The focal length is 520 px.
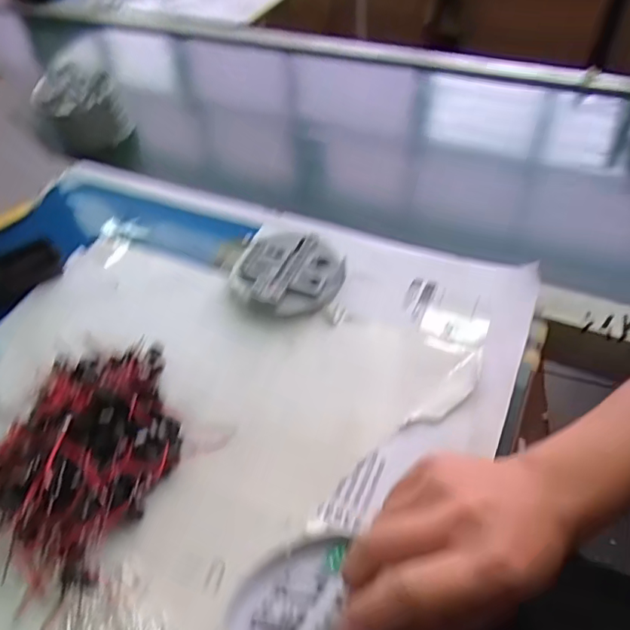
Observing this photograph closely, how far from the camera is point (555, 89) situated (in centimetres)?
70.2

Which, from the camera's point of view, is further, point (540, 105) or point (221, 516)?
point (540, 105)

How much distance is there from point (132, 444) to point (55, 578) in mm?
92

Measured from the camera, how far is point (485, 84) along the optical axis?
29.43 inches

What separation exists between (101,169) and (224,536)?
0.479m

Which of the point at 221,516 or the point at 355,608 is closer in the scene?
the point at 355,608

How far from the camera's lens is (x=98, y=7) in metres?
1.139

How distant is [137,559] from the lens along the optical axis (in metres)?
0.342

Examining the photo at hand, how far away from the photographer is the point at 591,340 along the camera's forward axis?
43.9 centimetres

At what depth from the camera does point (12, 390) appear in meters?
0.423

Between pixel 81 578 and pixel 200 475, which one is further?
pixel 200 475

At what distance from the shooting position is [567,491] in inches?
11.26

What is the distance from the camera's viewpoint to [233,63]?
3.732 ft

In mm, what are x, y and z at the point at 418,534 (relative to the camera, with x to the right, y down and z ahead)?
(50, 106, 248)

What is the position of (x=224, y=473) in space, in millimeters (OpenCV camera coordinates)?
(-68, 118, 385)

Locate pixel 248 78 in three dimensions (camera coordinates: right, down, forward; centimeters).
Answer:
(-15.4, -54.6, 119.4)

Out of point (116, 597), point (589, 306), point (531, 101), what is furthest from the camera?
point (531, 101)

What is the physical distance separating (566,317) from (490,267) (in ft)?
0.261

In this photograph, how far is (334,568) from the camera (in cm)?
31.5

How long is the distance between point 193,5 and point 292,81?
59.6 centimetres

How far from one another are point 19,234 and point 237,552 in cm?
46.3

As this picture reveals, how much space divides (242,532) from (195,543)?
0.032 meters

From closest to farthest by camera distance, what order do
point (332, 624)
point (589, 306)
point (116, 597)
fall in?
point (332, 624), point (116, 597), point (589, 306)
